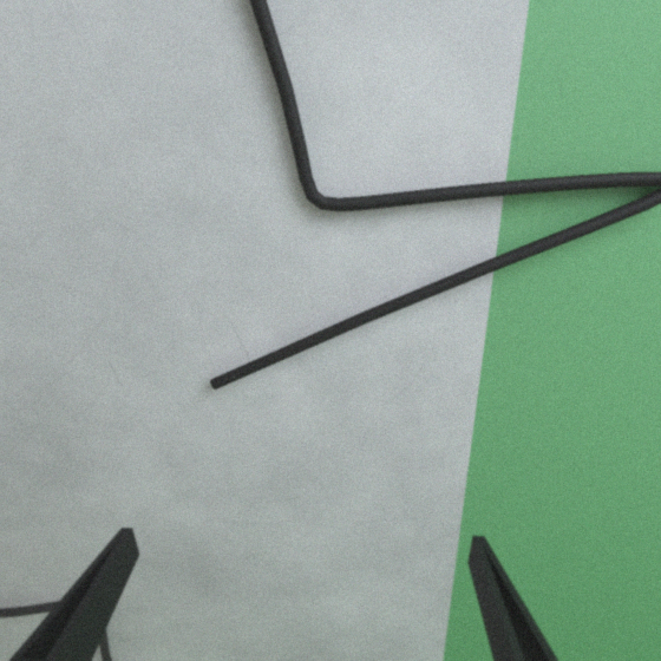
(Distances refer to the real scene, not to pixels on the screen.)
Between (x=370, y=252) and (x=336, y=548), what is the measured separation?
0.160 meters

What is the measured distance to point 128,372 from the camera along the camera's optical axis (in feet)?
0.588

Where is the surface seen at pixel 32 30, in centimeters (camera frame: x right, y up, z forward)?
(-8.9, 9.0, 12.8)

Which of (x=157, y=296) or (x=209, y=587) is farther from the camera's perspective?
(x=209, y=587)

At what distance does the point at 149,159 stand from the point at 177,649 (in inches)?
11.22

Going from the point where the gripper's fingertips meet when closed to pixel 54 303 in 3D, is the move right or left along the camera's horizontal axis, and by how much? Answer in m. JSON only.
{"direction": "left", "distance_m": 0.100}

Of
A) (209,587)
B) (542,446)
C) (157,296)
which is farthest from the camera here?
(209,587)

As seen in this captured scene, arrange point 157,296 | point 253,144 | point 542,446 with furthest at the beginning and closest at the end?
point 542,446
point 157,296
point 253,144

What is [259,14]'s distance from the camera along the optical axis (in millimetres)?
123

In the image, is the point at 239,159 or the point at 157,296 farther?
the point at 157,296

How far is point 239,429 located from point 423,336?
91 millimetres

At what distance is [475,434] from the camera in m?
0.196

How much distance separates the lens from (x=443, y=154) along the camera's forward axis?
143 mm

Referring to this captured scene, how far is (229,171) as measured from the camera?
0.145 meters

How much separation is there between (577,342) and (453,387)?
5.3cm

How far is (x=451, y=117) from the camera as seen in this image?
13.9 cm

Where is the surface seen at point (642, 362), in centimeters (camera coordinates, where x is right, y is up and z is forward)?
(13.1, -1.4, 18.0)

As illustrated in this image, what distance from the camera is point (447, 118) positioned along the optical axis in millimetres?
139

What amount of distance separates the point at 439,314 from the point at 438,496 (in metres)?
0.098

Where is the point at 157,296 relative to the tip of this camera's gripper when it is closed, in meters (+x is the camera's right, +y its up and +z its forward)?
(-0.059, 0.065, 0.061)

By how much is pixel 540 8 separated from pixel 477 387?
5.23 inches

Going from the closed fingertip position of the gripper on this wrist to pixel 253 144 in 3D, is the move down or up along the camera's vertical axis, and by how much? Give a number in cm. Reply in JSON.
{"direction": "up", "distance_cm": 11.4}

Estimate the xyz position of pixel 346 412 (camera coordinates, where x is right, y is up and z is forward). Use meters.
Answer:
(0.007, -0.036, 0.189)

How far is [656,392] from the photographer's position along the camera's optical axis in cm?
18.7

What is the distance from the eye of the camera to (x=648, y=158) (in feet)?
0.477

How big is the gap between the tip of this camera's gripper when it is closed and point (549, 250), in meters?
0.133
